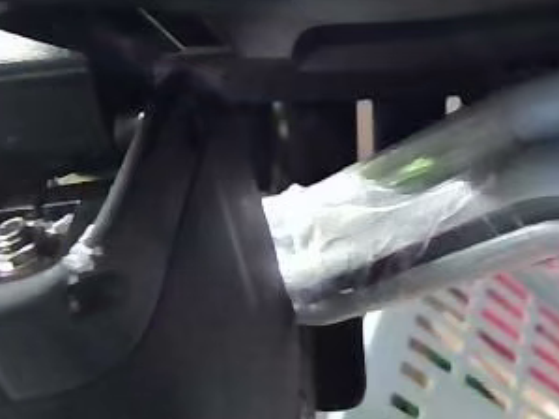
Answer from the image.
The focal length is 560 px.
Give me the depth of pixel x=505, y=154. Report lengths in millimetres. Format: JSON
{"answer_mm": 67}
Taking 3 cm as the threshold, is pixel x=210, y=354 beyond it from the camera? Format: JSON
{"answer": true}
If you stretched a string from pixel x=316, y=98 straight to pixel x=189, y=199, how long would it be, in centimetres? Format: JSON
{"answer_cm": 2.0}
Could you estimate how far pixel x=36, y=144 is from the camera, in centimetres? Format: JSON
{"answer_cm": 6.5}
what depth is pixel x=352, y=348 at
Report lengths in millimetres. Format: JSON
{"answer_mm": 108}
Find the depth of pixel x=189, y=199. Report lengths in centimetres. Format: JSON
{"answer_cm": 6.7}
